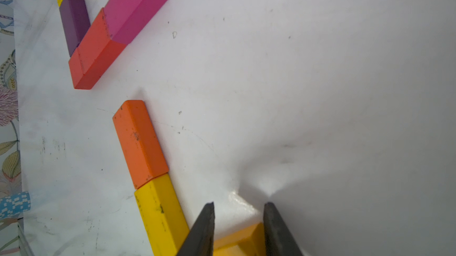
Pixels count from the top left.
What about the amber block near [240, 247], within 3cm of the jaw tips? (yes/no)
Yes
